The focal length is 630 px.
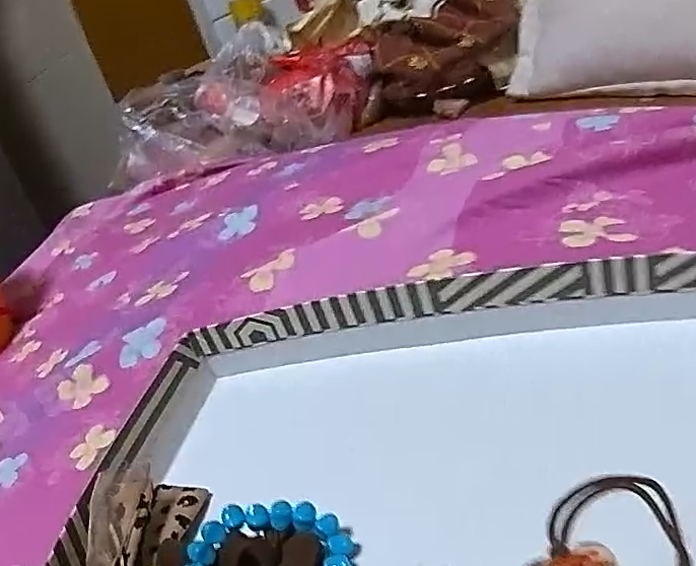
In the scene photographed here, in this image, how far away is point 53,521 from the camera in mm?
319

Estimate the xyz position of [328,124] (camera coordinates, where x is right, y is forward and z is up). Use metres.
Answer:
(-0.034, 0.895, 0.233)

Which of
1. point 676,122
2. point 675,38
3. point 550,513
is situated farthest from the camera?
point 675,38

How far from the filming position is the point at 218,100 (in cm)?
102.9

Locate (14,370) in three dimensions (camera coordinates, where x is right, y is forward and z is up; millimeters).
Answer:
(-332, 558, -61)

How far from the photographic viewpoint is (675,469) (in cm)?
19.6

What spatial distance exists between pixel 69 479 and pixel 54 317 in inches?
12.74

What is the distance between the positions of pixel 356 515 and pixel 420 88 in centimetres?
74.6

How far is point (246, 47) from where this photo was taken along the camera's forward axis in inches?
41.09

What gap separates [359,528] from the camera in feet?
0.745

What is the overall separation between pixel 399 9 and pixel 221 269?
583mm

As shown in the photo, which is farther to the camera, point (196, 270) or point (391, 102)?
point (391, 102)

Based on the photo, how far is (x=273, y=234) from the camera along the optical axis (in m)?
0.553

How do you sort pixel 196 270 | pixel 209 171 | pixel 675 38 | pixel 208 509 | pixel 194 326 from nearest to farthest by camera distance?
1. pixel 208 509
2. pixel 194 326
3. pixel 196 270
4. pixel 675 38
5. pixel 209 171

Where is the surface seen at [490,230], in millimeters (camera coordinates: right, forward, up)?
(92, 408, 36)

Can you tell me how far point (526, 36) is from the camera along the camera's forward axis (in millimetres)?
836

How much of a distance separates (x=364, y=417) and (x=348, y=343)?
5.4 cm

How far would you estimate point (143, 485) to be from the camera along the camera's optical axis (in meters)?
0.253

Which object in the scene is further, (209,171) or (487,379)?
(209,171)

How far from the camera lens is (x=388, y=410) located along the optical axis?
0.282 meters

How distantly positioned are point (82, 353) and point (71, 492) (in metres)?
0.196

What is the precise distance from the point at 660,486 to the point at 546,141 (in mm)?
382

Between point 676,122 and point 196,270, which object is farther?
point 196,270
